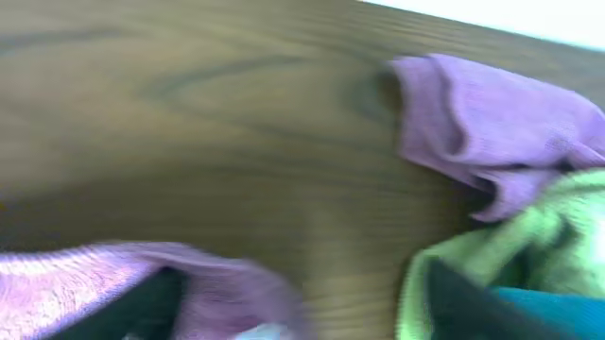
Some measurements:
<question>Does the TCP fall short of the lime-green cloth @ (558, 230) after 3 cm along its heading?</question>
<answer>yes</answer>
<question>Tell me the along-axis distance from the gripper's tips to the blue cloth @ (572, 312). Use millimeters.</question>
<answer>about 34 mm</answer>
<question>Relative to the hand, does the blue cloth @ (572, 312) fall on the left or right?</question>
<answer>right</answer>
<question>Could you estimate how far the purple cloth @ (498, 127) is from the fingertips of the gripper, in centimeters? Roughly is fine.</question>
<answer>about 18 cm</answer>
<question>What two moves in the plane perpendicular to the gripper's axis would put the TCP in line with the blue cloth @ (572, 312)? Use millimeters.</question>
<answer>132 mm right and 53 mm down</answer>
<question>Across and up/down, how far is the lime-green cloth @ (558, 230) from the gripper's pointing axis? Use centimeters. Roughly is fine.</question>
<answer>15 cm right and 3 cm down</answer>
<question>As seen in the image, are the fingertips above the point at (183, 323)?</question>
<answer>yes</answer>
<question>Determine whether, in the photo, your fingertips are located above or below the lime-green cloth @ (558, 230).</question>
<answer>below</answer>
